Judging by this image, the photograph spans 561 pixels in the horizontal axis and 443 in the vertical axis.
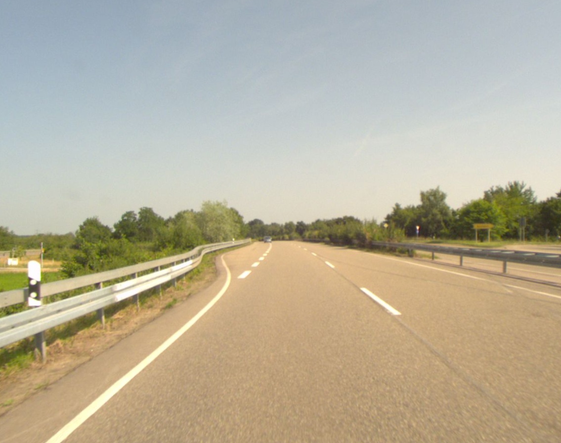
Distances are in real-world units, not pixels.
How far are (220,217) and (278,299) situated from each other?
54.2 metres

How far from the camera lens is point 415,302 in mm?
10083

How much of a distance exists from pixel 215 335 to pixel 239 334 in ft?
1.36

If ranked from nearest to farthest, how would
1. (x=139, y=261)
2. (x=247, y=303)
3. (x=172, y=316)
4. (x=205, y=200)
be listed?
(x=172, y=316) < (x=247, y=303) < (x=139, y=261) < (x=205, y=200)

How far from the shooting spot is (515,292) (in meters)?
11.0

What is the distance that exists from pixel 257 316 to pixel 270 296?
2723 mm

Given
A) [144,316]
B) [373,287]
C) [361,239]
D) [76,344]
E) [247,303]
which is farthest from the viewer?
[361,239]

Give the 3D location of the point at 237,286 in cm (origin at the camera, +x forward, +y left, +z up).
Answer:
(1464, 140, -213)

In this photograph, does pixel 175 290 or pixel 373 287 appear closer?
pixel 373 287

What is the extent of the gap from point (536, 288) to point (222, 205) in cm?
5818

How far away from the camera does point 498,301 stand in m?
9.79

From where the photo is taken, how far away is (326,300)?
429 inches

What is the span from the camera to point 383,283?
13.9 metres

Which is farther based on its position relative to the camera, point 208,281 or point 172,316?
point 208,281

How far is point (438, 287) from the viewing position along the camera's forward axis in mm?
12613

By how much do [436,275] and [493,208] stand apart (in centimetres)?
4732

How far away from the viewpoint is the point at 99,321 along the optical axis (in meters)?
8.05

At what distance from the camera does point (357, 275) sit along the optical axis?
55.1 ft

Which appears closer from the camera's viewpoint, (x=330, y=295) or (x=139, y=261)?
(x=330, y=295)

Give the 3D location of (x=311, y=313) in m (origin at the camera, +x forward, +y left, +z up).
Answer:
(9.47, -0.67, -1.96)

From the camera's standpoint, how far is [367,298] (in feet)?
36.2

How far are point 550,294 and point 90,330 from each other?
10.2m

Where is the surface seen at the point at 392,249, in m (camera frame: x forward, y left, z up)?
(32.03, -8.07, -2.10)
